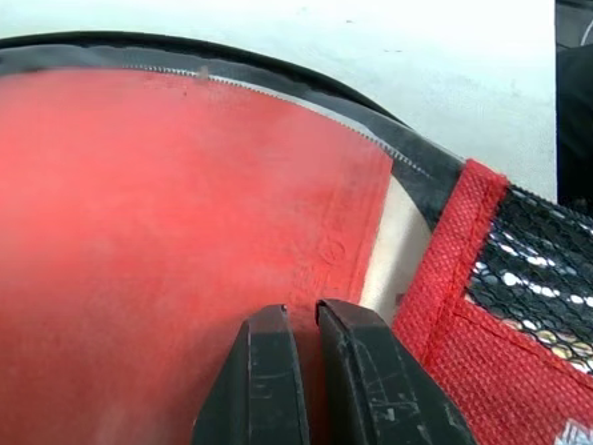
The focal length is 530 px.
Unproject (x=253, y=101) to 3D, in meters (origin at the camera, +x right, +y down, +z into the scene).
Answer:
(-0.012, -0.033, 0.148)

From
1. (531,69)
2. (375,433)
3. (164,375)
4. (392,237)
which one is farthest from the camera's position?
(531,69)

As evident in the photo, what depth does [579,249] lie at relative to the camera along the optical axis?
125mm

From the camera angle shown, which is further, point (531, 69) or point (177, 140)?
point (531, 69)

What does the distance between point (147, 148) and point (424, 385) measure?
0.296ft

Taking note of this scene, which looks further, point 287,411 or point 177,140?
point 177,140

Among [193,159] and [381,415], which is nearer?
[381,415]

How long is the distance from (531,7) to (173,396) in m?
0.227

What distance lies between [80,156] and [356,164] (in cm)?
6.9

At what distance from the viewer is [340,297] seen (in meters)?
0.114

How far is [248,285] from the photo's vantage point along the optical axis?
109 millimetres

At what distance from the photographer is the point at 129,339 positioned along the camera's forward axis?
9.9cm

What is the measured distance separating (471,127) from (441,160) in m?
0.054

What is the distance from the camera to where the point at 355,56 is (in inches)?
8.15

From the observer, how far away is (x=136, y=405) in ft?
0.302

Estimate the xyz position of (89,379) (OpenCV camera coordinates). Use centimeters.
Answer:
(-3.8, 2.9, 9.3)

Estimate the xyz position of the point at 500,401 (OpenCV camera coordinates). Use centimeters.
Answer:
(3.8, 3.3, 9.8)

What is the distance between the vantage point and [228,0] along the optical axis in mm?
221

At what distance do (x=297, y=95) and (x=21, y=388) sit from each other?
4.13 inches

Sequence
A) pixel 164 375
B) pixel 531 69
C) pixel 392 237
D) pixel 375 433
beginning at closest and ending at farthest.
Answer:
pixel 375 433 < pixel 164 375 < pixel 392 237 < pixel 531 69

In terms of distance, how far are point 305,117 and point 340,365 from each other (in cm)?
8.3

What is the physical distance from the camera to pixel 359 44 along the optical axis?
0.212 m

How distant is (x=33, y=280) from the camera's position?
0.106 meters
